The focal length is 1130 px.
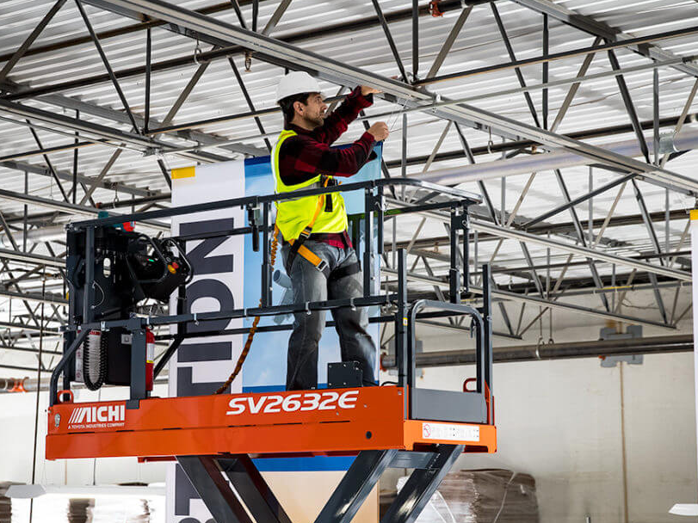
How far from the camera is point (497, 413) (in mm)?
23922

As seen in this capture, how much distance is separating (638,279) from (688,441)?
3647 millimetres

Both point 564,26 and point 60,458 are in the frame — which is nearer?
point 60,458

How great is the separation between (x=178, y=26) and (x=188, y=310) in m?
3.24

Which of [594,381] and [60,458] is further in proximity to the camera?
[594,381]

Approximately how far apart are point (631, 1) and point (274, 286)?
4.81 metres

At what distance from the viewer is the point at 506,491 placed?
20640 millimetres

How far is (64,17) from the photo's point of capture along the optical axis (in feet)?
36.9

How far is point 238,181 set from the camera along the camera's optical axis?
8991mm

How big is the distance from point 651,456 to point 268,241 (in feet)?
55.6

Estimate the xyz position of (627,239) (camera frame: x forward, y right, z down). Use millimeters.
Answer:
(20851, 5146, -404)

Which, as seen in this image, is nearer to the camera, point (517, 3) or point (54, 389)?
point (54, 389)

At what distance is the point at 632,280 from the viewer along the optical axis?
22.1m

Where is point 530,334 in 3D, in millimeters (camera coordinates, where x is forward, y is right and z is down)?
(24593, 3961, 1587)

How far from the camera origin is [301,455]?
6869mm

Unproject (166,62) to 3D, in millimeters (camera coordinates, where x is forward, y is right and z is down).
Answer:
(12310, -1994, -2177)

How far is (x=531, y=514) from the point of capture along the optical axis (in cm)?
2130

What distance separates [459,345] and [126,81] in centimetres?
1395

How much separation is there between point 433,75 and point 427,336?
1603cm

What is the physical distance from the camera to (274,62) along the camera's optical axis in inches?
450

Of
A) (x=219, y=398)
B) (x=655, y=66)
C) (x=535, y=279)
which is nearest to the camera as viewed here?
(x=219, y=398)

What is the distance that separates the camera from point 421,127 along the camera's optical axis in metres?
14.4

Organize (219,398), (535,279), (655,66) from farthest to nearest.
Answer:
1. (535,279)
2. (655,66)
3. (219,398)
